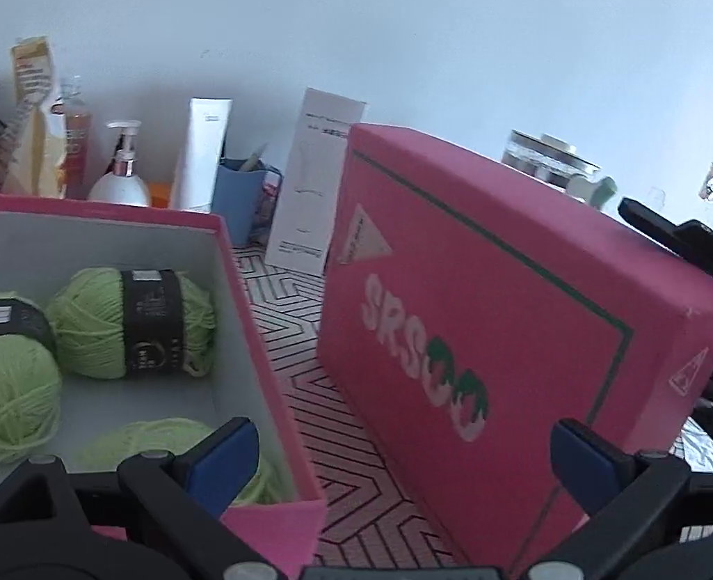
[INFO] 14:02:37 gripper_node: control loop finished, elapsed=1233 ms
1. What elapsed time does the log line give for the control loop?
The log line gives an elapsed time of 1233 ms.
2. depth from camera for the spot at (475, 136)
approximately 74.1 centimetres
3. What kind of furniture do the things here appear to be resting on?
Table
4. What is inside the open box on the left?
Balls of green yarn
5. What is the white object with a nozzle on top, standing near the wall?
A pump bottle
